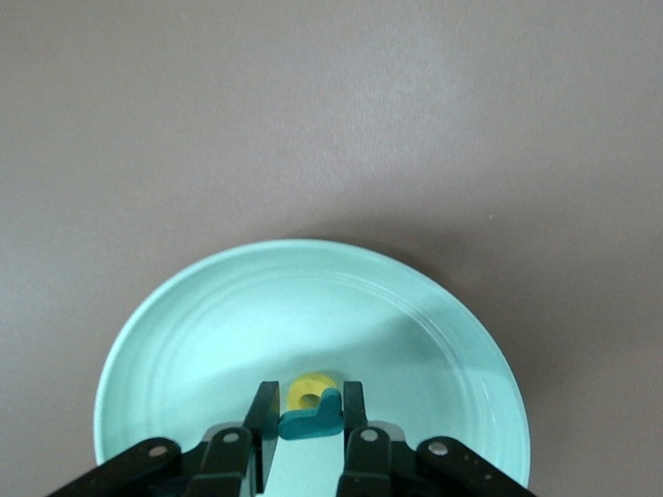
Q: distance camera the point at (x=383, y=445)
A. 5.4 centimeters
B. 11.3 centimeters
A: B.
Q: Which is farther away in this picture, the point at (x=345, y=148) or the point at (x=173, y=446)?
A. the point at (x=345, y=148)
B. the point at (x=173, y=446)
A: A.
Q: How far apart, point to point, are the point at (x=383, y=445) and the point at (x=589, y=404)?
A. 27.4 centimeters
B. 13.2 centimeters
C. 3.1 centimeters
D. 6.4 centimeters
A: B.
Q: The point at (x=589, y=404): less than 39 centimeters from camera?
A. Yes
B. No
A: A.
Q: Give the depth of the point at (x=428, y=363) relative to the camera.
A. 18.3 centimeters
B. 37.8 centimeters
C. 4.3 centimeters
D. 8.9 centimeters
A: A.
